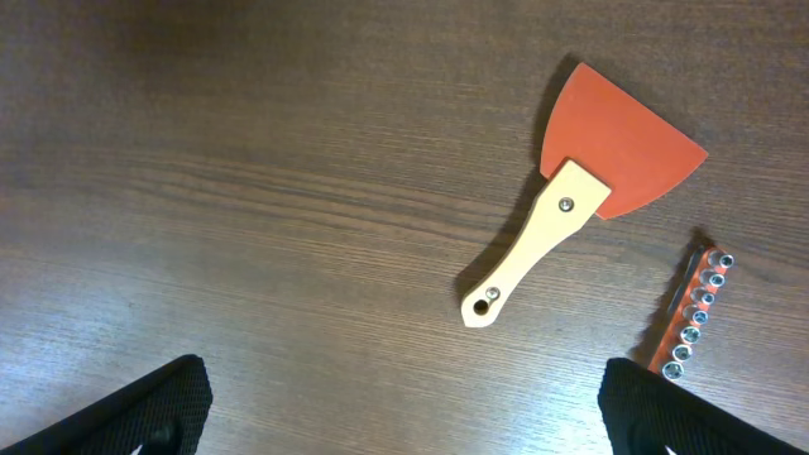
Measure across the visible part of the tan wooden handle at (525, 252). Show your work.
Real size ≈ 12.9 cm
Edge pixels: (466, 326), (589, 175)
Apparent size = √((589 - 466)² + (326 - 175)²) = 195 px
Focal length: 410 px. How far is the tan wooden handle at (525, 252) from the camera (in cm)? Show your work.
Depth = focal length · real size / apparent size = 410 · 12.9 / 195 = 27.1 cm
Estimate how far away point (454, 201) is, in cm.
29.4
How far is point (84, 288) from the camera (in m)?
0.348
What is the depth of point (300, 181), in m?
0.311
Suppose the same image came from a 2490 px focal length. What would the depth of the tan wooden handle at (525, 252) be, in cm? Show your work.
Depth = focal length · real size / apparent size = 2490 · 12.9 / 195 = 164.7 cm
